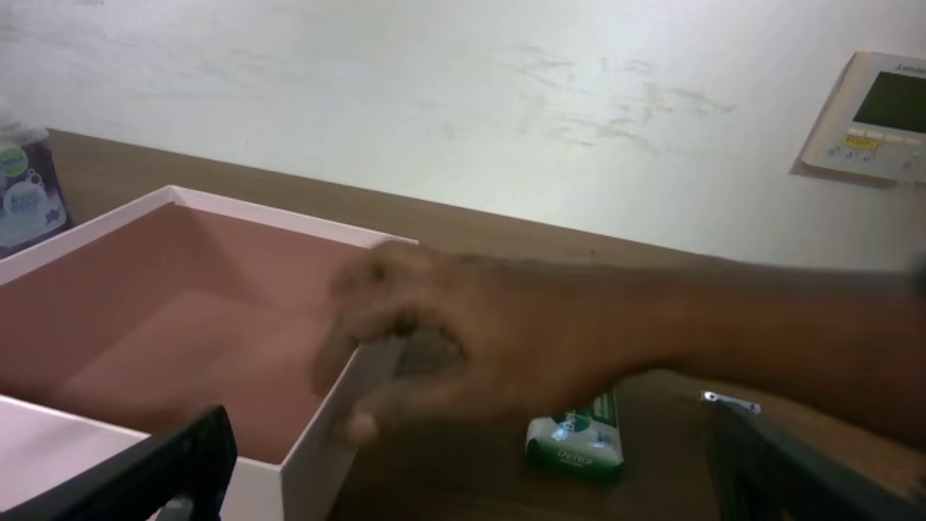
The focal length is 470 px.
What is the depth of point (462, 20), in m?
0.52
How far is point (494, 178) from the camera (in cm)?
60.9
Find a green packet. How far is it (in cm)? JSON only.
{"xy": [573, 440], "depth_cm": 28.3}
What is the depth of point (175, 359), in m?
0.32
